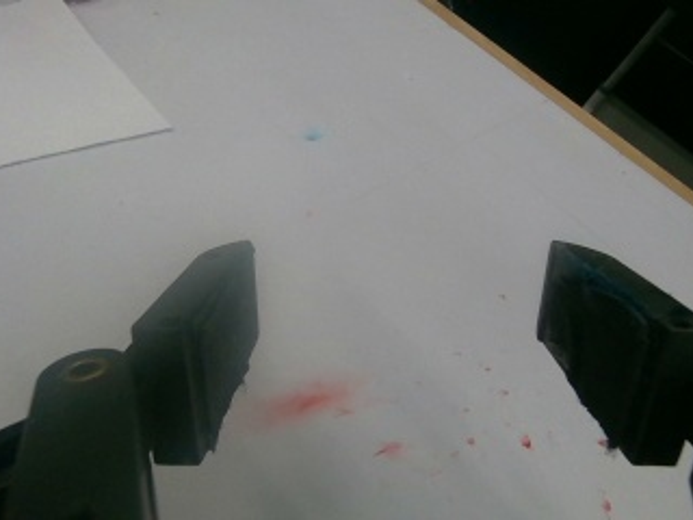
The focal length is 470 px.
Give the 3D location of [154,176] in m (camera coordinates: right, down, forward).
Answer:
(-0.080, -0.035, 0.199)

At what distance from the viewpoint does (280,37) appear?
12.37 inches

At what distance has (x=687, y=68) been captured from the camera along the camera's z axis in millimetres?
1324

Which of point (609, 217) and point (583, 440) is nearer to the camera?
point (583, 440)

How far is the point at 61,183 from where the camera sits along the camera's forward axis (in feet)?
0.594

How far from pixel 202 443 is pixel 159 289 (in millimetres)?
103

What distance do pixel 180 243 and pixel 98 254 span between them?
0.028m

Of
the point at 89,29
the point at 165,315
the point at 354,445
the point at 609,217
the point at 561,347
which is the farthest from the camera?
the point at 609,217

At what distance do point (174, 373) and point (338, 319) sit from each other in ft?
0.385

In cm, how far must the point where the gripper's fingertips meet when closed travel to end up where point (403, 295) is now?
9.5

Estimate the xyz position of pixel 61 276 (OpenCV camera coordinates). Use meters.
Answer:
(-0.094, 0.005, 0.158)

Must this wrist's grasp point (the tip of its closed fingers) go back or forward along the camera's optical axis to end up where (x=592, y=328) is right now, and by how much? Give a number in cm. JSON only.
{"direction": "back", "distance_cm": 2.8}

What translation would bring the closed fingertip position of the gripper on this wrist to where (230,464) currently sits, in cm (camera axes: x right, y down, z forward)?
(-4.7, 5.3, 2.6)

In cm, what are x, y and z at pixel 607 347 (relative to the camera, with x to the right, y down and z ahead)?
(4.5, 1.5, 8.0)

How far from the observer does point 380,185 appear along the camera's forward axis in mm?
249

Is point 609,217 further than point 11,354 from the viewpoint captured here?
Yes

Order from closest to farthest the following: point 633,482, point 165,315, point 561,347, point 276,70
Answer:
point 165,315
point 561,347
point 633,482
point 276,70

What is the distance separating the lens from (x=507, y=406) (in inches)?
7.34

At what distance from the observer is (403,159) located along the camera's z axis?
0.896 feet

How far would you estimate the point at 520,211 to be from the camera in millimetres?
283

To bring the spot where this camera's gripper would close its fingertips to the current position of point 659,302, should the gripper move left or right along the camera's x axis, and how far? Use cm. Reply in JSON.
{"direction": "right", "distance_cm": 3.8}

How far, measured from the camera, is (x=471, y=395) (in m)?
0.184

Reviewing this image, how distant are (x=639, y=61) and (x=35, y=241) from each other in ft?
5.535

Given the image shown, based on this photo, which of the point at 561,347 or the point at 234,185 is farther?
the point at 234,185

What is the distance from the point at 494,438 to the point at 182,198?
15.6 cm

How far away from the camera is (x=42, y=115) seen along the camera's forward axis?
19.9 cm

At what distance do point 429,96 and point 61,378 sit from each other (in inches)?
12.60
